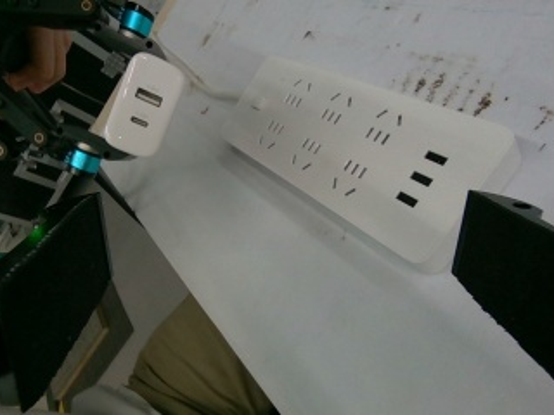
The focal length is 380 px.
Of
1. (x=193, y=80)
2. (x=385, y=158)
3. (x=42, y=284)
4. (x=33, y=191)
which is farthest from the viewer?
(x=33, y=191)

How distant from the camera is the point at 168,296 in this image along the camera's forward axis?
1.311 m

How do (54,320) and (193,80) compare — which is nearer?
(54,320)

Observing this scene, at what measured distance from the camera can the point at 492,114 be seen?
0.239m

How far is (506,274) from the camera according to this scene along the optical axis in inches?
3.43

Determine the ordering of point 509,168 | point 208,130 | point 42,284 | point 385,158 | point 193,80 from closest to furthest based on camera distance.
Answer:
point 42,284, point 509,168, point 385,158, point 208,130, point 193,80

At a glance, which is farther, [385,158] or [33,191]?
[33,191]

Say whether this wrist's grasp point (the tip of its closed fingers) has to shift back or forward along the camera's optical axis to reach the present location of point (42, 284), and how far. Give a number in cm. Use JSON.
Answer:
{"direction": "back", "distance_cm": 4.7}

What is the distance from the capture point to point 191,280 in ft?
1.121

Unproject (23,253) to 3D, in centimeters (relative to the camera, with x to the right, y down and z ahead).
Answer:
(-4.6, 0.8, 6.4)

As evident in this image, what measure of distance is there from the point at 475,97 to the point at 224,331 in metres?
0.245

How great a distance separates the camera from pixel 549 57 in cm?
23.1

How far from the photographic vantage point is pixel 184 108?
441 mm

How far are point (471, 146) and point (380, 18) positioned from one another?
161 millimetres

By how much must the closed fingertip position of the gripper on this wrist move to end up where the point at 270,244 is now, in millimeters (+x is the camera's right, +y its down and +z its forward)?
(-4, 24, 191)

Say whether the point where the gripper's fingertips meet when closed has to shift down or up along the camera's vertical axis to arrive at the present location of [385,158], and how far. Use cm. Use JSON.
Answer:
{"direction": "up", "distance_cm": 3.7}

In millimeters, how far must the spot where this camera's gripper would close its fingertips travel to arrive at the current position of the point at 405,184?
137

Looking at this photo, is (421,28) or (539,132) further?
(421,28)

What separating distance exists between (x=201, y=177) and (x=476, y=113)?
0.802 feet

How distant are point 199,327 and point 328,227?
27.8 centimetres

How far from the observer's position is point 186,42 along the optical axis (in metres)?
0.490

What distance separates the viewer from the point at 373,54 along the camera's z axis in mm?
306

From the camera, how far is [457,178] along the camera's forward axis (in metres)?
0.209

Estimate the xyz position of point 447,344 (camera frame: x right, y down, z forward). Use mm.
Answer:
(92, 75, 213)

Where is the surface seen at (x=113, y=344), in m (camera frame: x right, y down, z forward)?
(-0.642, 0.540, 1.419)

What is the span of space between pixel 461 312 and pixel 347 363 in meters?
0.074

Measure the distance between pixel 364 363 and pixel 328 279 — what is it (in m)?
0.058
